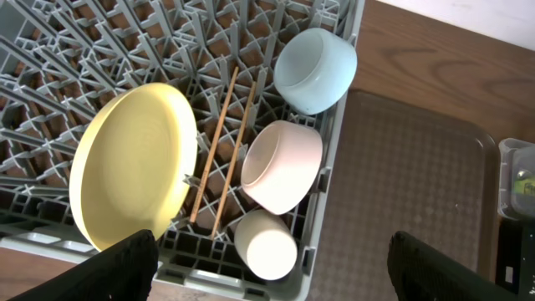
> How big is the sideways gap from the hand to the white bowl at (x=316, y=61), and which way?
5.7 cm to the right
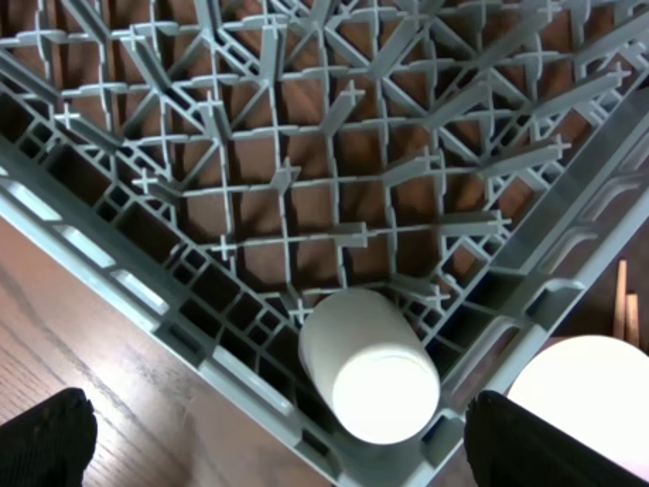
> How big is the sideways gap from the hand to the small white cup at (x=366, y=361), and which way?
4.7 cm to the right
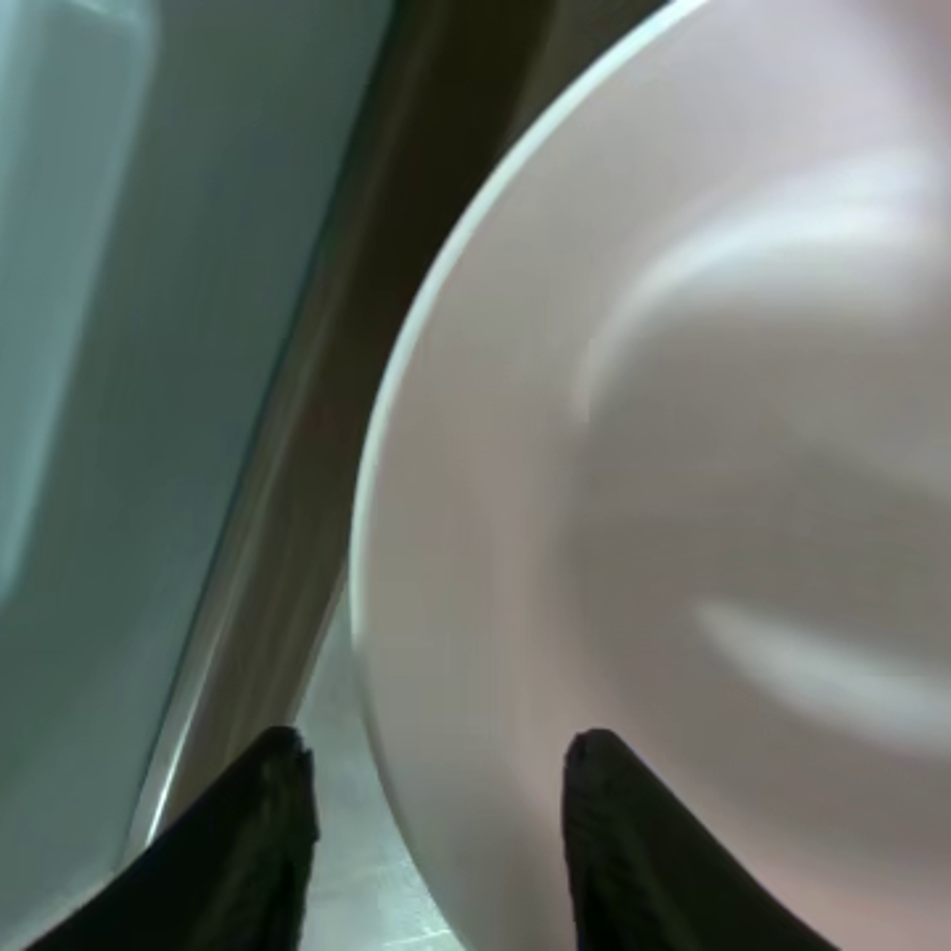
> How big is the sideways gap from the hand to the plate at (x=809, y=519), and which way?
5.1 cm to the right
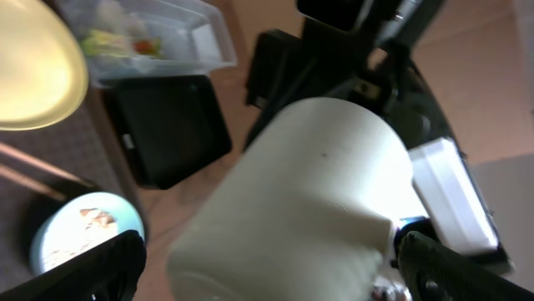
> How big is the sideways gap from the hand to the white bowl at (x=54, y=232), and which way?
24.7 cm to the left
